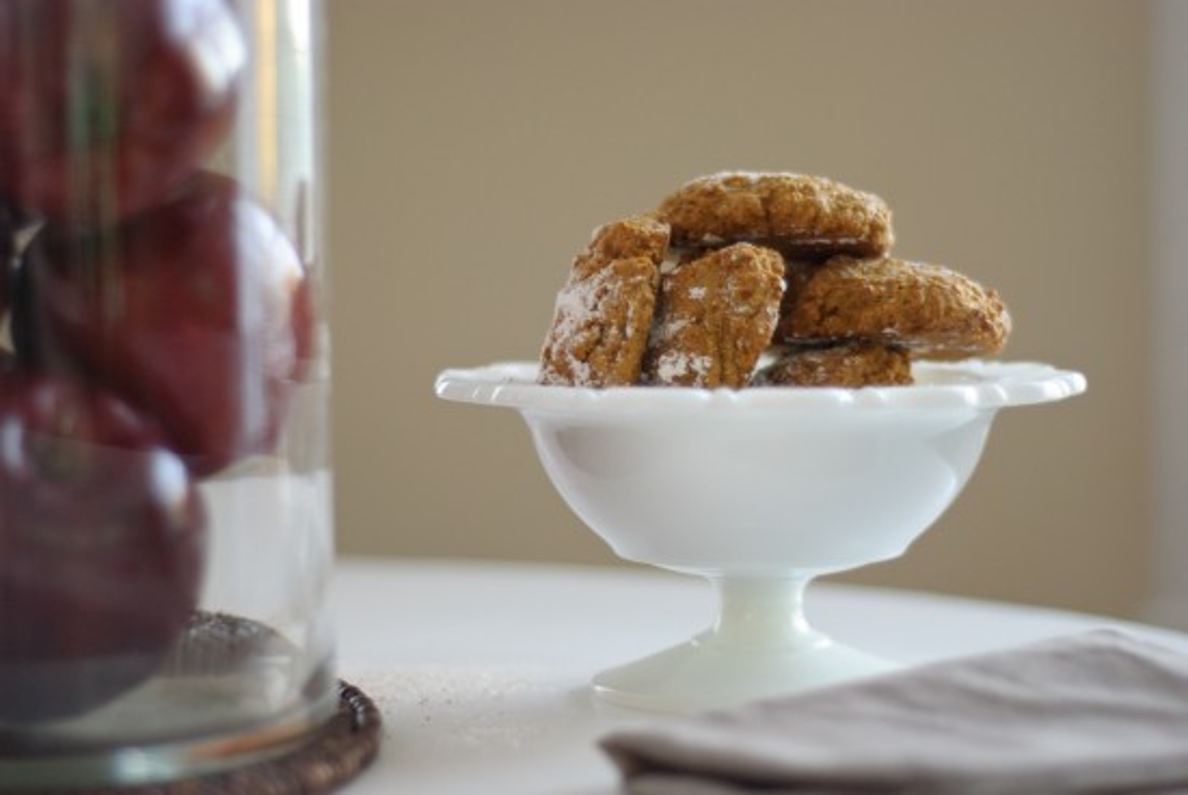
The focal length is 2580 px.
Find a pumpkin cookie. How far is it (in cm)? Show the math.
Location: (778, 214)
Edge pixels: (659, 206), (891, 223)
Size in the image = √((891 - 659)² + (223 - 206)²) = 233 px
Actual size ≈ 7.4 cm
Depth = focal length · actual size / size in the image = 2580 · 7.4 / 233 = 81.9 cm
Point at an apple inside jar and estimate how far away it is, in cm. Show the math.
Location: (178, 318)
Edge pixels: (27, 251), (301, 372)
Size in the image = √((301 - 27)² + (372 - 251)²) = 300 px
Actual size ≈ 7.4 cm
Depth = focal length · actual size / size in the image = 2580 · 7.4 / 300 = 63.6 cm
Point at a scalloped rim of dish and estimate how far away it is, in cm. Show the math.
Location: (778, 398)
Edge pixels: (441, 392), (1083, 385)
Size in the image = √((1083 - 441)² + (392 - 385)²) = 642 px
Actual size ≈ 18.8 cm
Depth = focal length · actual size / size in the image = 2580 · 18.8 / 642 = 75.6 cm
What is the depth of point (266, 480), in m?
0.659
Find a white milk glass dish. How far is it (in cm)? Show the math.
Location: (761, 497)
Edge pixels: (586, 517), (1078, 387)
Size in the image = √((1078 - 586)² + (517 - 387)²) = 509 px
Actual size ≈ 15.0 cm
Depth = focal length · actual size / size in the image = 2580 · 15.0 / 509 = 76.0 cm
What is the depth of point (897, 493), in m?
0.764
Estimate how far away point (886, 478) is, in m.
0.759
